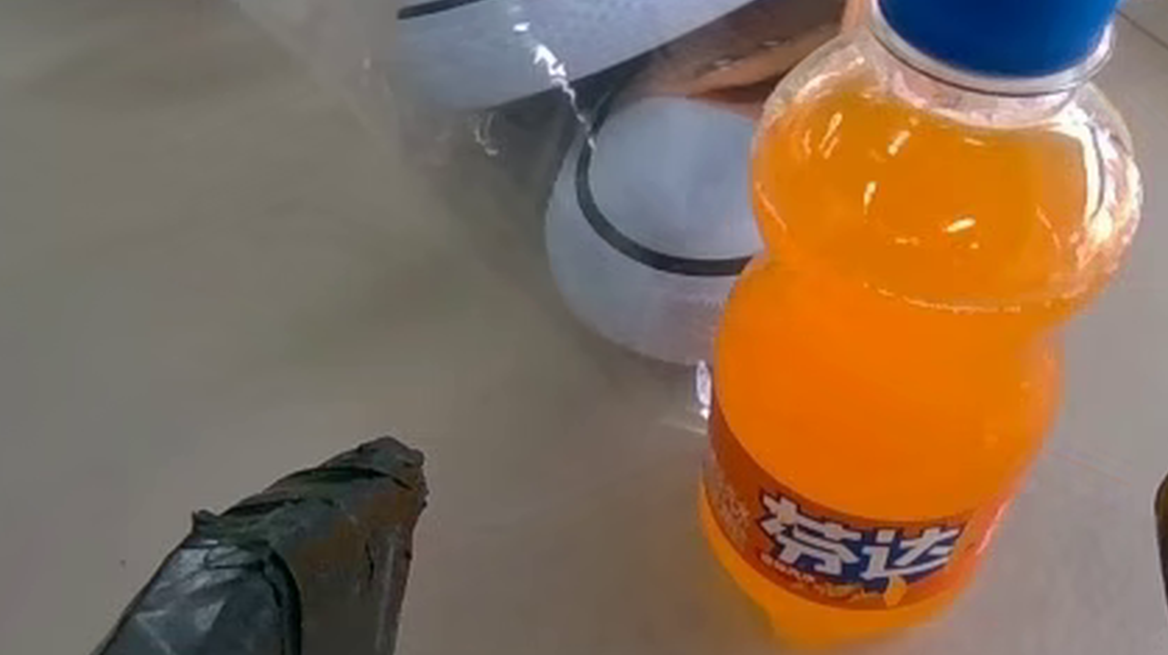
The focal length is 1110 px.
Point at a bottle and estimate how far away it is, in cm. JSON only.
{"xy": [943, 165], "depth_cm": 12.7}
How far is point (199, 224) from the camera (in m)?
0.277
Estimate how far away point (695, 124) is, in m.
0.237
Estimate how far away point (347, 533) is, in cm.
8.3
